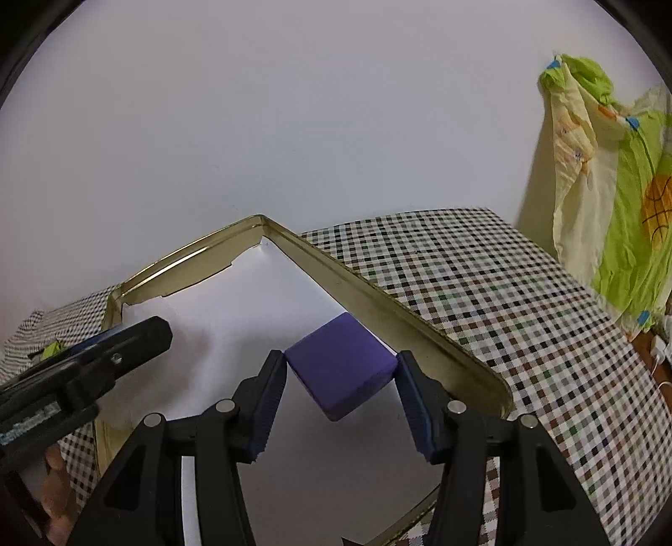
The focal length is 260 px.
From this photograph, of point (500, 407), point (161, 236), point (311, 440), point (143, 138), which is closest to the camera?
point (500, 407)

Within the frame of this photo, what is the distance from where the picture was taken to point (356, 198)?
31.8 centimetres

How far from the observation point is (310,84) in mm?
219

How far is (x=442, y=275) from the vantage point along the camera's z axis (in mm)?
230

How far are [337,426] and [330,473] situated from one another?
29mm

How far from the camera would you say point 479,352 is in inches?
6.30

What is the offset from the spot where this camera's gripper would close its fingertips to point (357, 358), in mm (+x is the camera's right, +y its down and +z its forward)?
(7, -7, -21)

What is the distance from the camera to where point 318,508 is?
95 millimetres

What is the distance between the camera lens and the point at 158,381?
0.499 ft

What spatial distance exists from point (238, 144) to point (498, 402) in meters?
0.329

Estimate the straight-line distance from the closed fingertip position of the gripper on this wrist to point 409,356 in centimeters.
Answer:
3.8

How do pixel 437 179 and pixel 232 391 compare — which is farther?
pixel 437 179

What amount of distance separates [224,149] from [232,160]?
0.69 inches

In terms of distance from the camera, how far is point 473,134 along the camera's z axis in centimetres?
27.3

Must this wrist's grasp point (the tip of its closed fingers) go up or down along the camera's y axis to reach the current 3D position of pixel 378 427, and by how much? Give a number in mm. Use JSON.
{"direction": "down", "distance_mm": 40}

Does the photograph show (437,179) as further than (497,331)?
Yes

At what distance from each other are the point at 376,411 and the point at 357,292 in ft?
0.252

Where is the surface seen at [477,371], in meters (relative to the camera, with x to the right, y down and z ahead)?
(0.063, 0.038, 0.102)

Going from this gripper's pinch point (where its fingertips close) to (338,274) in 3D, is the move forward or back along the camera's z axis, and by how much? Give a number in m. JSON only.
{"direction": "forward", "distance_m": 0.052}

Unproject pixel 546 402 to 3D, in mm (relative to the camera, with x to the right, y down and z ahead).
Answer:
(136, 75, 117)

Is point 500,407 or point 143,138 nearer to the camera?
point 500,407

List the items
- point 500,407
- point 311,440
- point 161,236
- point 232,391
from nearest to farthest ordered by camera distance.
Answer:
point 500,407, point 311,440, point 232,391, point 161,236

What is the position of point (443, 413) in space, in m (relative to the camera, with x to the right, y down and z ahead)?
(0.034, 0.041, 0.073)

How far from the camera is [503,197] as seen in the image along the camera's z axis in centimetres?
34.0

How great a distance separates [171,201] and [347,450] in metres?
0.336

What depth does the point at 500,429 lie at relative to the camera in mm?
66

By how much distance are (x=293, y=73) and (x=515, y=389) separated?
1.159 feet
